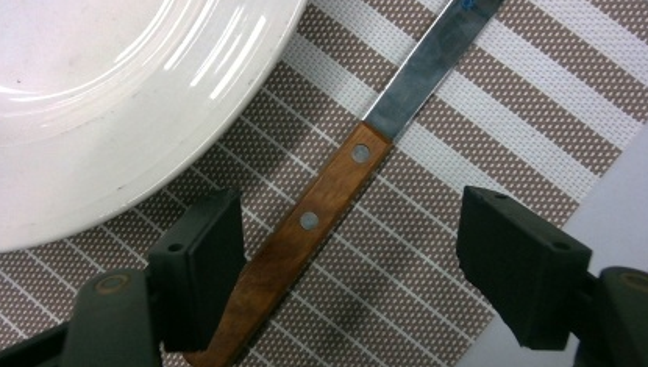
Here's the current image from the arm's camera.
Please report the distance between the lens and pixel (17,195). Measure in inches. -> 3.8 inches
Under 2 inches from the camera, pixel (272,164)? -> no
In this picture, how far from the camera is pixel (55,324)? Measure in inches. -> 5.2 inches
